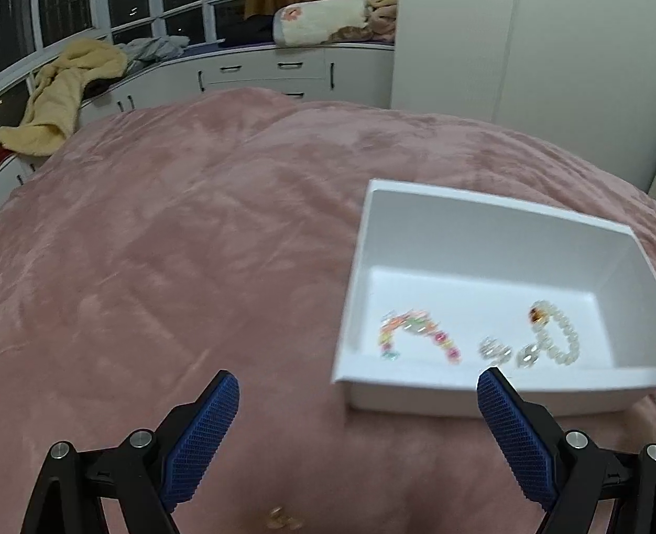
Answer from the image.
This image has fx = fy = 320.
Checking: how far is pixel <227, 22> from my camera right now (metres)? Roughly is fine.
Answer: 1.75 m
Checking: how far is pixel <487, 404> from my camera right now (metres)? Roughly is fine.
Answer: 0.10 m
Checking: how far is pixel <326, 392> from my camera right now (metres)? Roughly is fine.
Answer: 0.24 m
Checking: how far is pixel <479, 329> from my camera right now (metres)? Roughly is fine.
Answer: 0.28 m
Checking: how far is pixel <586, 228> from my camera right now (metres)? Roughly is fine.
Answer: 0.24 m
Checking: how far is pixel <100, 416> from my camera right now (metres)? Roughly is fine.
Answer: 0.21 m
